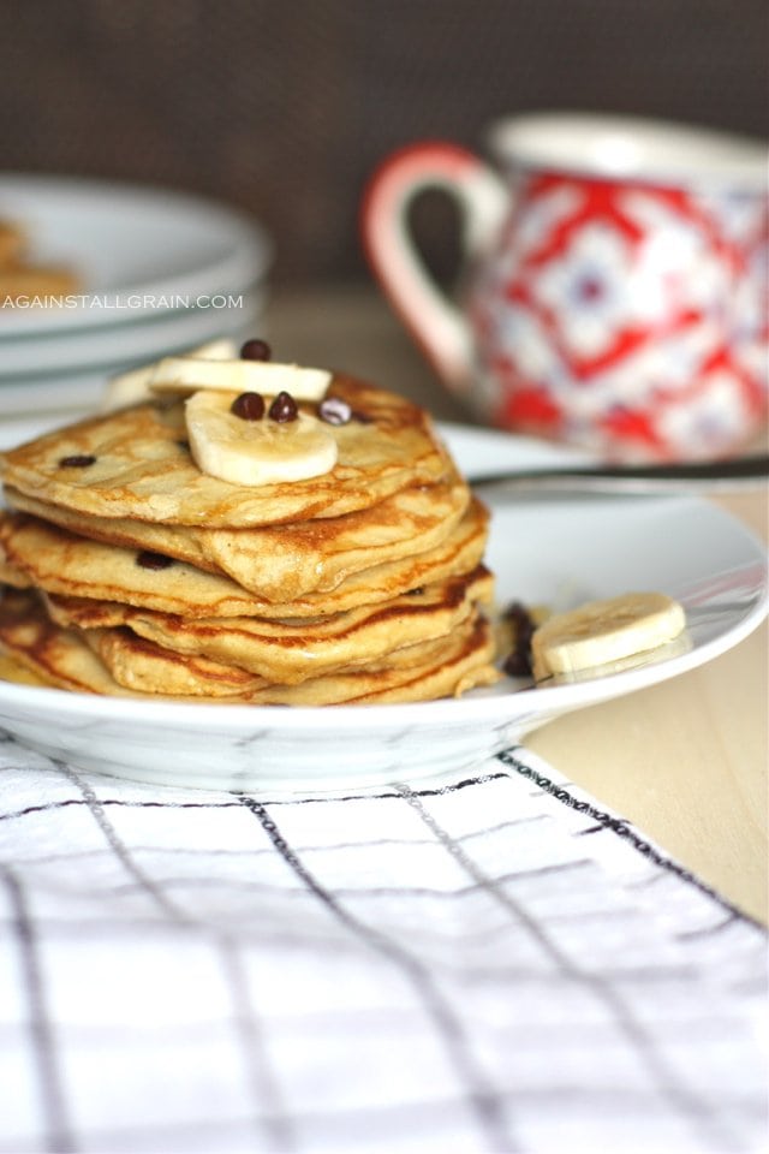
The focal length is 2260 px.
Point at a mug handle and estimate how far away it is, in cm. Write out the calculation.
Position in the image: (406, 256)
Edges: (425, 141), (454, 391)
Size in pixels = sqrt((454 - 425)^2 + (391 - 141)^2) = 252 px
Physical size ≈ 7.0 cm
Depth = focal length * physical size / size in pixels = 2260 * 7.0 / 252 = 62.8 cm
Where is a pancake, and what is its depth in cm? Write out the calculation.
Position in the image: (294, 635)
Edges: (60, 624), (489, 599)
Size in pixels = sqrt((489 - 60)^2 + (624 - 599)^2) = 430 px
Physical size ≈ 7.7 cm
Depth = focal length * physical size / size in pixels = 2260 * 7.7 / 430 = 40.5 cm
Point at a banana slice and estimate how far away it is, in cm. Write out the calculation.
Position in the image: (239, 376)
Edges: (155, 374), (328, 381)
Size in pixels = sqrt((328 - 155)^2 + (381 - 374)^2) = 173 px
Physical size ≈ 3.3 cm
Depth = focal length * physical size / size in pixels = 2260 * 3.3 / 173 = 43.1 cm
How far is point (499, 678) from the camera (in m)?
0.439
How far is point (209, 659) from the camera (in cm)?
40.7
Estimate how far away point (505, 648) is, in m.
0.460
